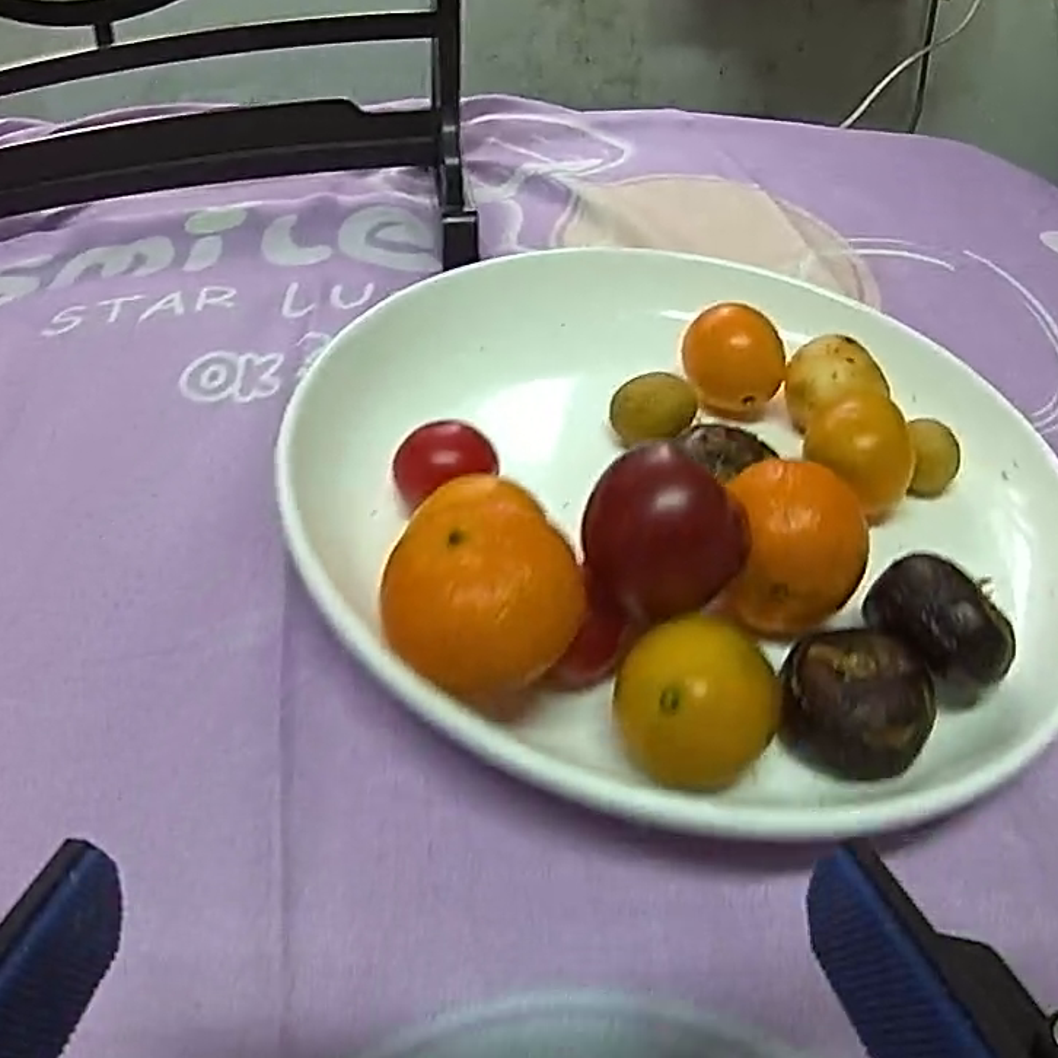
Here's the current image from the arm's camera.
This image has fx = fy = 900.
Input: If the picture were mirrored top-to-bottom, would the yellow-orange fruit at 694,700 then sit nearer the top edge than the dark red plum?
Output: yes
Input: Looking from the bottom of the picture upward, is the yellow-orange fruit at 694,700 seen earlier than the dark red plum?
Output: yes
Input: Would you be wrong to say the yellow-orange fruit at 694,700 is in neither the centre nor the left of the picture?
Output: no
